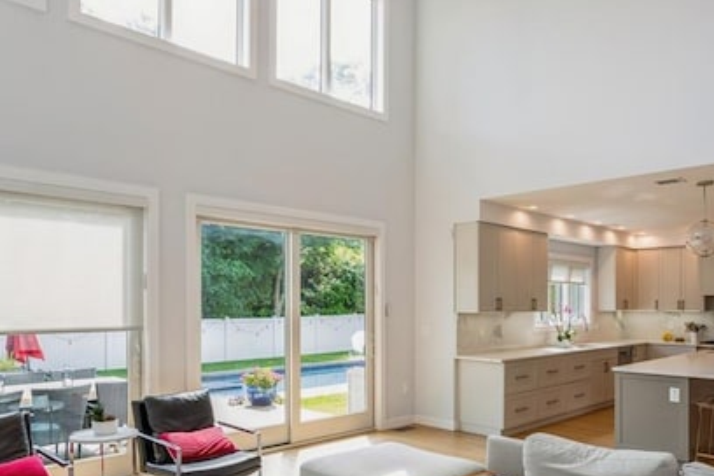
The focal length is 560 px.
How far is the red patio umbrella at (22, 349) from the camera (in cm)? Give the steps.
Edge pixels: (5, 350), (42, 350)
Real size: about 27.8 cm
Size in pixels = 42 - 5 = 37 px
Distance from the camera = focal length * real size / size in pixels = 560 * 27.8 / 37 = 420.8 cm
